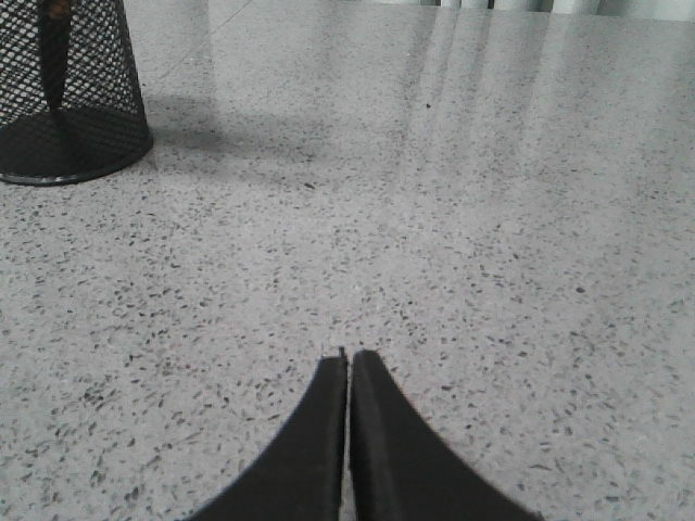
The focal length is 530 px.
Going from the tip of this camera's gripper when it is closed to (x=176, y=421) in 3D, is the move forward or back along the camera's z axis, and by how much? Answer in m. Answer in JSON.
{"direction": "forward", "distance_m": 0.036}

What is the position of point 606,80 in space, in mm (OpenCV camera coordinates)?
(183, -121, 386)

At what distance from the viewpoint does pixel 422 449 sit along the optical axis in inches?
3.01

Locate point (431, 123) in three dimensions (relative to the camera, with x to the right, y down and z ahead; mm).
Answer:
(48, -76, 321)

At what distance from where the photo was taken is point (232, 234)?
22.5 centimetres

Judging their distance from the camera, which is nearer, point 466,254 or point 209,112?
point 466,254

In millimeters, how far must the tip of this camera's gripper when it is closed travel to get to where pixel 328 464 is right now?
44

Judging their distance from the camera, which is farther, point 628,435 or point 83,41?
point 83,41

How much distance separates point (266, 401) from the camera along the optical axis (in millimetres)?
160

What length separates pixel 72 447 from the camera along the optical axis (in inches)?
5.74

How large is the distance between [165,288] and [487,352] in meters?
0.117

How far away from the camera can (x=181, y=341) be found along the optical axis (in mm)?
177

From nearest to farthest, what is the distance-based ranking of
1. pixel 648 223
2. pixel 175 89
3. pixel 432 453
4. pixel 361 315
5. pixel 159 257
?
pixel 432 453
pixel 361 315
pixel 159 257
pixel 648 223
pixel 175 89

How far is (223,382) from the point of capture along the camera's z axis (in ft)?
0.540

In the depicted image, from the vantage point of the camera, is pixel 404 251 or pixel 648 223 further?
pixel 648 223

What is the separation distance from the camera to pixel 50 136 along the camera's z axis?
263mm

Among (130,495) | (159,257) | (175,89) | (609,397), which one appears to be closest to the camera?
(130,495)

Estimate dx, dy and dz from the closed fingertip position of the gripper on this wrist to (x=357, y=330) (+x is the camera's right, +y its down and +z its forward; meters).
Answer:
(0.001, -0.004, 0.066)

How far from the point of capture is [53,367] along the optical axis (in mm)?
167

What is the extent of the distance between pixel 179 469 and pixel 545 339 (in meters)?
0.123

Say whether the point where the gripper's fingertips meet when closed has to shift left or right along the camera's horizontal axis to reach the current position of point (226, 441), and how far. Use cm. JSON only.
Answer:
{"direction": "left", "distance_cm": 3.6}

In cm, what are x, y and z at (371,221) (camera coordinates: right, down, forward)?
(0.9, -1.2, 23.6)

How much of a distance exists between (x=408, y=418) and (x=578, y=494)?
3.26 inches

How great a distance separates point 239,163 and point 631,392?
0.201 m

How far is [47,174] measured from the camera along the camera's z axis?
246mm

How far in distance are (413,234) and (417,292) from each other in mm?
37

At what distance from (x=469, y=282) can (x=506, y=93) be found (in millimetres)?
204
